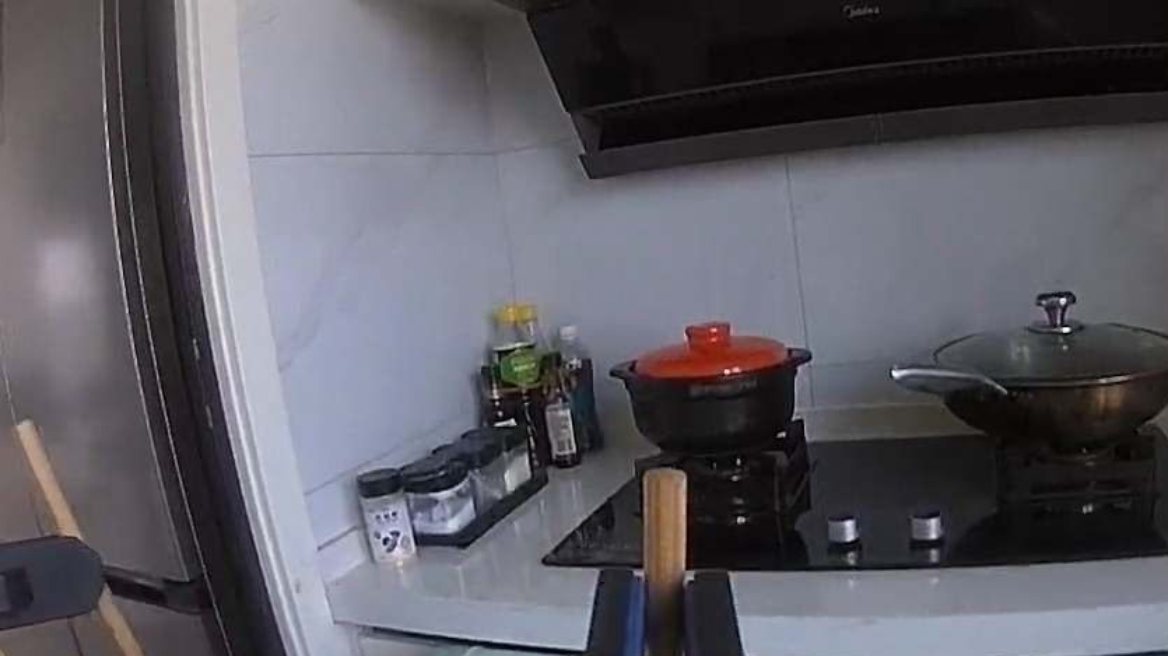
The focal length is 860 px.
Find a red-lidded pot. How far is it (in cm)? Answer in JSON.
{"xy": [722, 389], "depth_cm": 99.0}
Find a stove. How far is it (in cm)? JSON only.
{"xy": [830, 491], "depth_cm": 104.6}
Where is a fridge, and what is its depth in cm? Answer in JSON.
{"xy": [38, 270], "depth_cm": 97.6}
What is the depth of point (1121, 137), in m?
1.074
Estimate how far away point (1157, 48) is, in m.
0.923
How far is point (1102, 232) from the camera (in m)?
1.112
